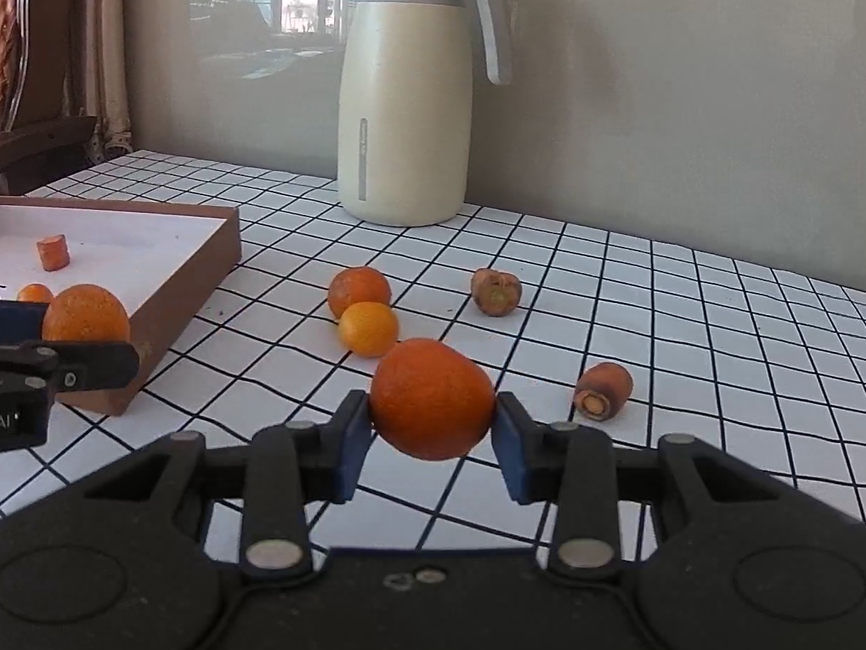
Measured from the camera, the farther of the small orange at (367, 326) and the box is the box.
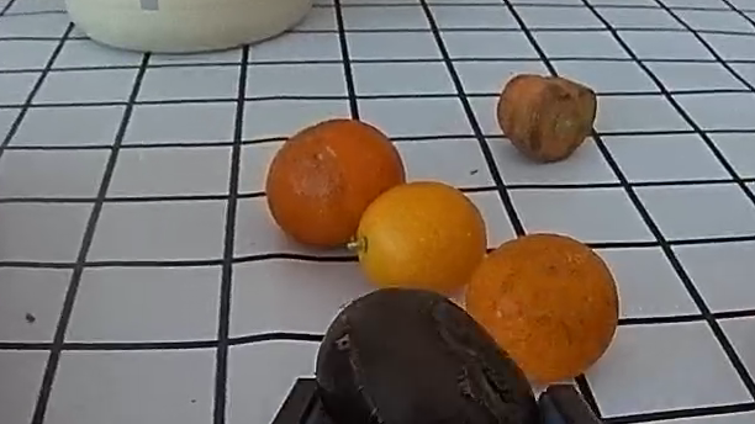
Measured from the camera, the farther of the dark wrinkled fruit at (434, 408) and the small brown shrivelled fruit at (544, 114) is the small brown shrivelled fruit.
